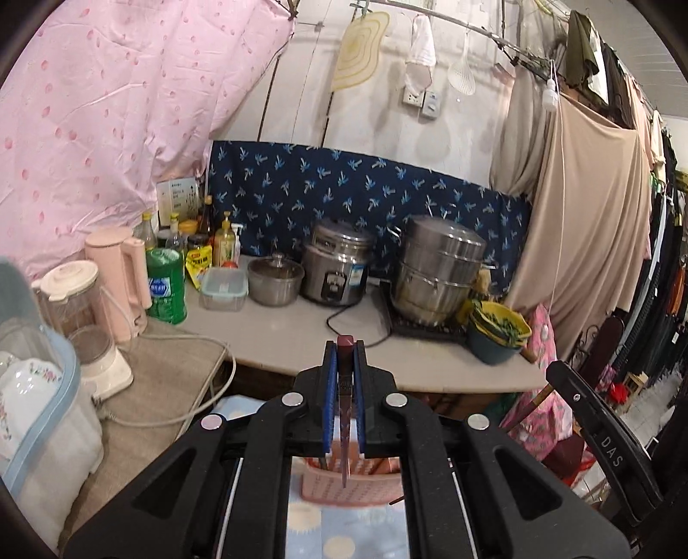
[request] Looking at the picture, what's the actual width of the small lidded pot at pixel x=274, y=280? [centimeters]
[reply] I'd put it at 17.2 cm.
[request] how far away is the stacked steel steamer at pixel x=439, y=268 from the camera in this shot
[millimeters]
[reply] It's 741 mm away.
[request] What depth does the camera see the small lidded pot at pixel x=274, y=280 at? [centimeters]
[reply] Somewhere near 78.6 cm.
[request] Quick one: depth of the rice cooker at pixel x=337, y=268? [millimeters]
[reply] Somewhere near 831 mm.
